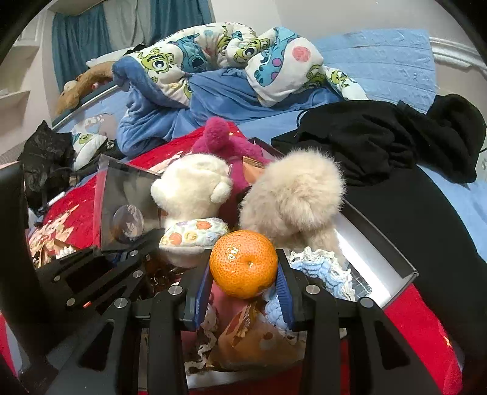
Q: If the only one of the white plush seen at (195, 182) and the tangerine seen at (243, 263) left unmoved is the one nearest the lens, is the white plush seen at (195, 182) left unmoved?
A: No.
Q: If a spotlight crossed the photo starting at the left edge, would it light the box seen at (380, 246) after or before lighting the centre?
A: After.
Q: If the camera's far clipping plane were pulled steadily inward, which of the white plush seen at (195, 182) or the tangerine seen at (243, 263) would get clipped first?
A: The white plush.
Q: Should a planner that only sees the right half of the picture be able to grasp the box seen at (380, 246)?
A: Yes.
